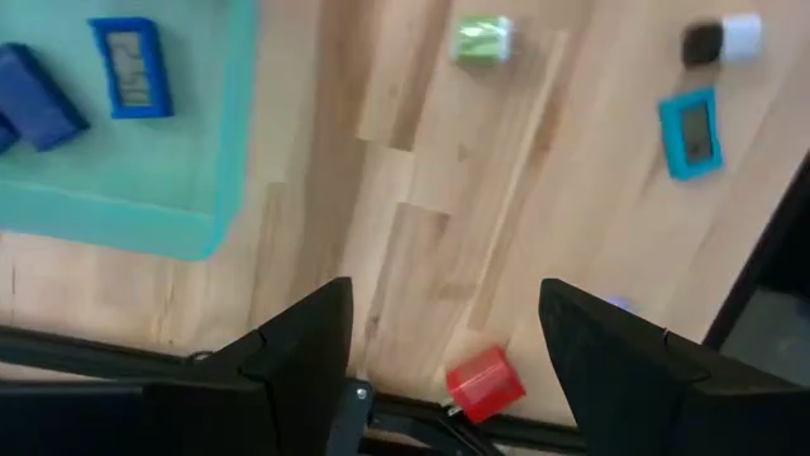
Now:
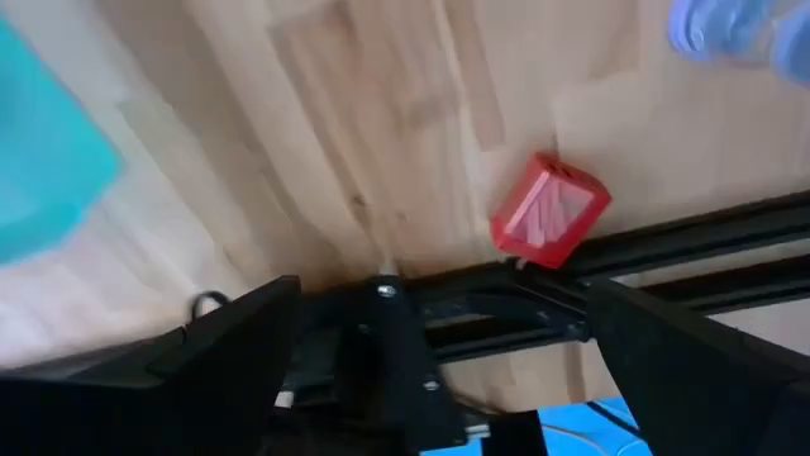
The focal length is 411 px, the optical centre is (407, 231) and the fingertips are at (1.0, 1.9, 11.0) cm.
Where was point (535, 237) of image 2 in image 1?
[472, 397]
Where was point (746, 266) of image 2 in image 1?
out of view
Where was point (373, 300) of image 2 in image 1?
[347, 396]
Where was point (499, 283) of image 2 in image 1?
[434, 419]
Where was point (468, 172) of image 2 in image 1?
[452, 338]
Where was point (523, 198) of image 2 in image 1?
[482, 370]
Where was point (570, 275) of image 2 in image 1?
[478, 433]
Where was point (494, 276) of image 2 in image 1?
[431, 413]
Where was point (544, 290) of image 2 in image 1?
[464, 437]
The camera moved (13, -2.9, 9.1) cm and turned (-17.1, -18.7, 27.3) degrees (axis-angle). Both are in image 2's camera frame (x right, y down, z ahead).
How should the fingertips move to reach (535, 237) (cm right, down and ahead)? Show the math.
In image 1: (472, 397)
Lens distortion: small
With the camera's turn undone = (472, 397) rotated by (17.1, 18.7, -27.3) degrees = (658, 199)
Disparity in x = 658 - 535 = 123 px
Pixels from centre = 658 - 407 = 251 px
Depth = (focal length * move right - pixels from centre * move ahead) / disparity = (411 * 13 - 251 * 9.1) / 123 = (5343 - 2284.1) / 123 = 3058.9 / 123 = 24.9 cm
Right of the camera = (x - centre x) * depth / focal length = (535 - 407) * 24.9 / 411 = 7.8 cm
Down from the camera = (y - centre y) * depth / focal length = (237 - 231) * 24.9 / 411 = 0.4 cm
Offset = (right, down, depth) - fingertips = (7.8, 0.4, 24.9) - (1.0, 1.9, 11.0) = (6.8, -1.5, 13.9) cm
Between the fingers? no
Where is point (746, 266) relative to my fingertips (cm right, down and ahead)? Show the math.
In image 1: out of view, so can't triangulate
Depth by eye ≈ 27.1 cm
Right of the camera ≈ 22.6 cm
Down from the camera ≈ 2.3 cm
Offset = (right, down, depth) - fingertips = (22.6, 2.3, 27.1) - (1.0, 1.9, 11.0) = (21.6, 0.4, 16.1) cm
Between the fingers? no
